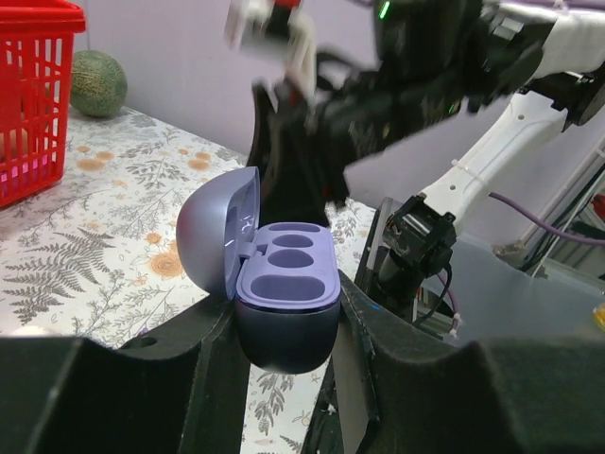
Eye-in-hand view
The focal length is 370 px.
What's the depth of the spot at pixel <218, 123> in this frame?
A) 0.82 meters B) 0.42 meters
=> A
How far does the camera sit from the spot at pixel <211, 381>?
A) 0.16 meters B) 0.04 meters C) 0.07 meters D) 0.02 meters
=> C
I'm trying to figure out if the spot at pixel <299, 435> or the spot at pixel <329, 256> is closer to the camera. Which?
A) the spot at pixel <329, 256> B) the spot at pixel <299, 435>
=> A
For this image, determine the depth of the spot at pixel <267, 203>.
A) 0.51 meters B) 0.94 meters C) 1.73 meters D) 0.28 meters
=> D
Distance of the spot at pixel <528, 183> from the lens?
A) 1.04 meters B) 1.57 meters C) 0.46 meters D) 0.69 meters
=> D
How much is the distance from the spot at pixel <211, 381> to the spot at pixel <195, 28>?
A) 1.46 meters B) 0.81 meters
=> B
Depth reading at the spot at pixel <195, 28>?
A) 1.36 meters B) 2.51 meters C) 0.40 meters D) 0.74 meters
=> D
